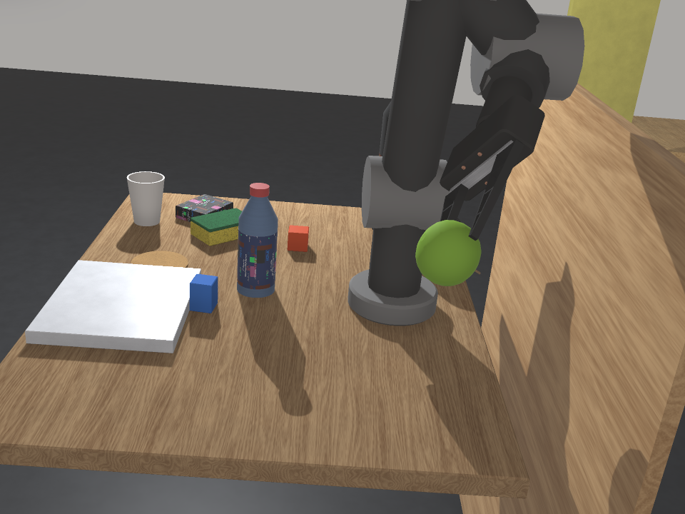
Would you say the cube located at (x=297, y=238) sits under 210 cm away from the camera? Answer in JSON.
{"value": true}

Would you say the sponge located at (x=216, y=226) sits under 300 cm away from the camera? Answer in JSON.
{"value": true}

Would you say the box located at (x=115, y=308) sits under 90 cm away from the camera? Answer in JSON.
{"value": false}

